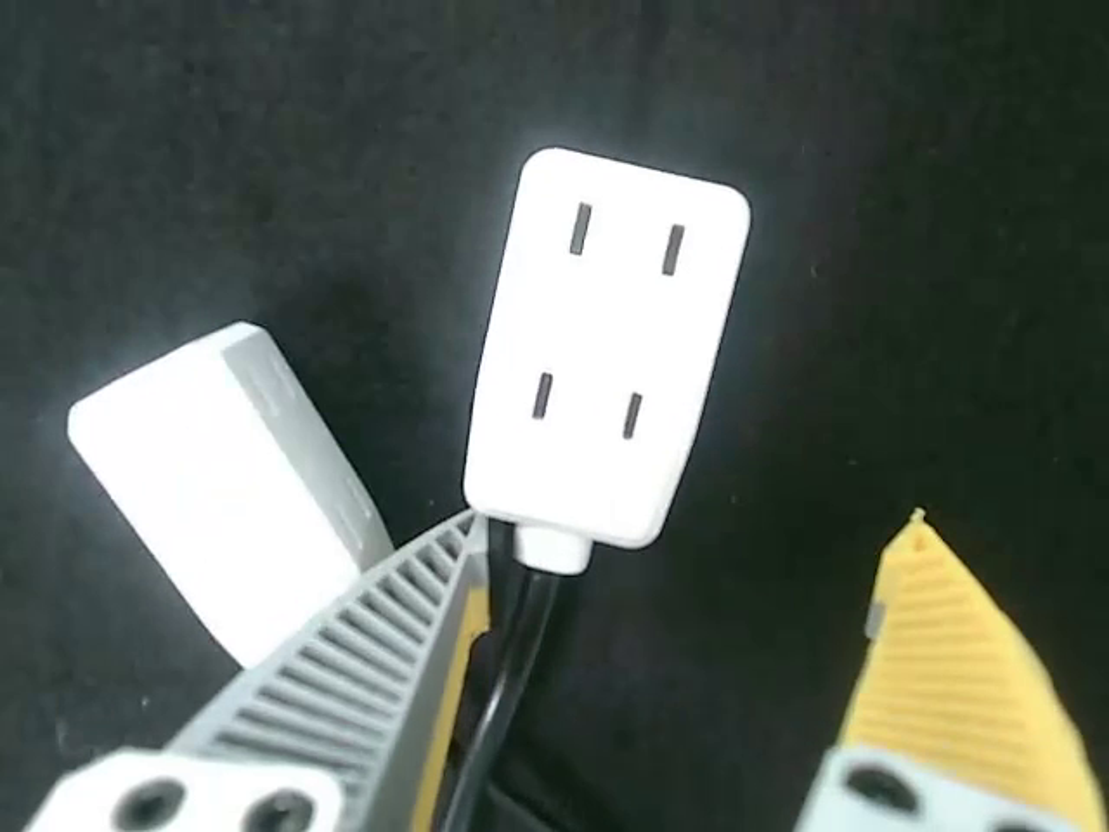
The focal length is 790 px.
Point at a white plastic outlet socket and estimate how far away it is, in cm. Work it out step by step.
Pixel: (621, 252)
Edges: (560, 528), (642, 168)
Size in pixels = sqrt((642 - 560)^2 + (528 - 168)^2) = 369 px
Physical size ≈ 4.5 cm
Distance from the camera = focal length * physical size / size in pixels = 790 * 4.5 / 369 = 9.6 cm
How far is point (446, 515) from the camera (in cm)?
12.6
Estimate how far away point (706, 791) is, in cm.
12.9
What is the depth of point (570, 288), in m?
0.095
